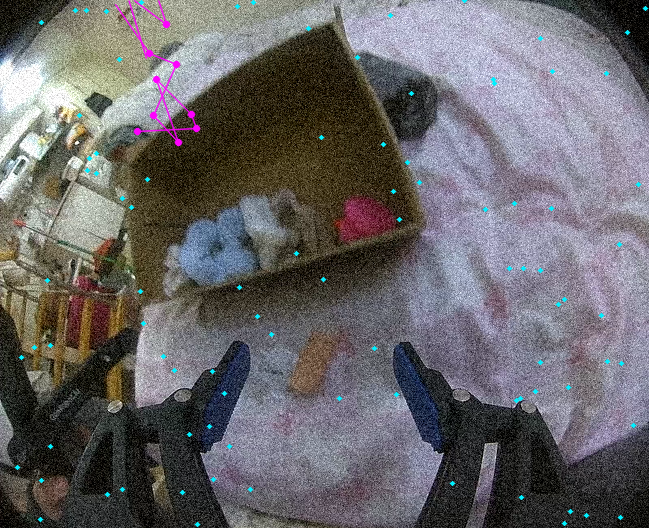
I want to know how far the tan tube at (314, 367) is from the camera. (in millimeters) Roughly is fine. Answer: roughly 188 mm
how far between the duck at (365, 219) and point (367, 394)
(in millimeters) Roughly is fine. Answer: roughly 134 mm
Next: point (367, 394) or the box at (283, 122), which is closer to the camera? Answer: point (367, 394)
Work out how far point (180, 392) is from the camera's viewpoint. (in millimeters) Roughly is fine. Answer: roughly 72 mm
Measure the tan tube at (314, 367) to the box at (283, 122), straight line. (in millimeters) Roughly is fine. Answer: roughly 257 mm
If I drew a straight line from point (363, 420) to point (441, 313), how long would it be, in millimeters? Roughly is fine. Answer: roughly 98 mm
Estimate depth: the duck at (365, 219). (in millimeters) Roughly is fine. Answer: roughly 186 mm
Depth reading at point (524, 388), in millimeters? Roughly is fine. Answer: roughly 125 mm
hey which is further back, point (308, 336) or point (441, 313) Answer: point (308, 336)
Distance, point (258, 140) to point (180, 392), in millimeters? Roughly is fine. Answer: roughly 276 mm
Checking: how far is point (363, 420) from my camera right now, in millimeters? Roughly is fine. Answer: roughly 166 mm
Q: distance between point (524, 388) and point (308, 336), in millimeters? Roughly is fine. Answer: roughly 181 mm
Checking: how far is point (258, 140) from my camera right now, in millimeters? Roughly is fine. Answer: roughly 254 mm
